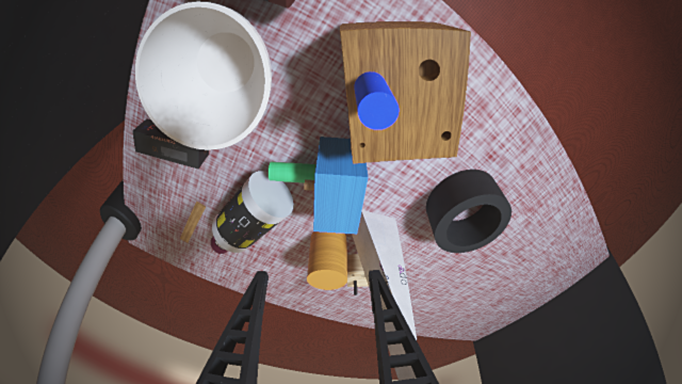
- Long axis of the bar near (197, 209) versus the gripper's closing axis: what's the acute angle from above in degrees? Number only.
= 50
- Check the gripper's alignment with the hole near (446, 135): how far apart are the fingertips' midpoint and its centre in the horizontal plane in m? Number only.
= 0.095
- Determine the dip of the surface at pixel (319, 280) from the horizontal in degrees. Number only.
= 0
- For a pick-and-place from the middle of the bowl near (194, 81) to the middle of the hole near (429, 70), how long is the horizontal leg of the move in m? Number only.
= 0.167
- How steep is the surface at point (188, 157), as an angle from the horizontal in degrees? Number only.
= 0
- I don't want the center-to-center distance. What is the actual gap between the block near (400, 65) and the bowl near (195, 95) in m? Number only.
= 0.050
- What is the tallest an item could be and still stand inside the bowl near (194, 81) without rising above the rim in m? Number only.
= 0.060
